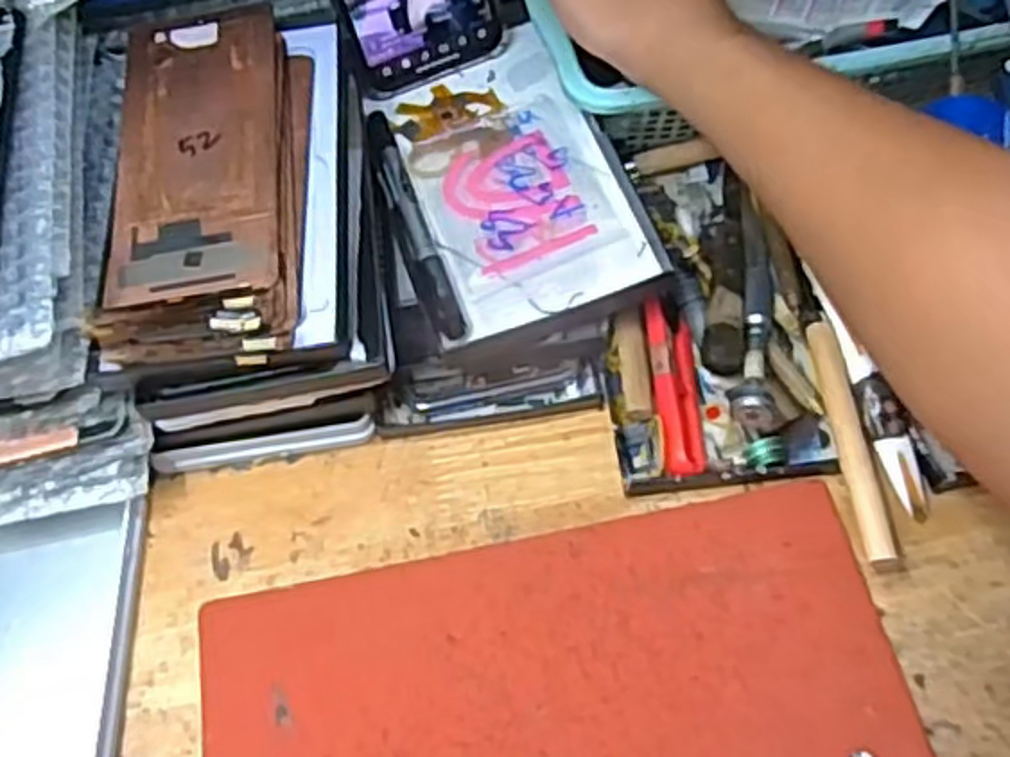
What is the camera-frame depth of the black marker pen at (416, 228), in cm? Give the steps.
Opposite edges: (368, 116), (459, 343)
Actual span parallel to the image plane ≈ 11.1 cm
Span in pixels = √((459 - 368)² + (343 - 116)²) = 245 px
Focal length ≈ 1020 px
Depth = focal length · actual span / span in pixels = 1020 · 11.1 / 245 = 46.2 cm
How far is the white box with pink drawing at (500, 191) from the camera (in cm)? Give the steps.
Opposite edges: (433, 78), (560, 323)
Actual span parallel to the image plane ≈ 13.0 cm
Span in pixels = √((560 - 433)² + (323 - 78)²) = 276 px
Depth = focal length · actual span / span in pixels = 1020 · 13.0 / 276 = 48.0 cm
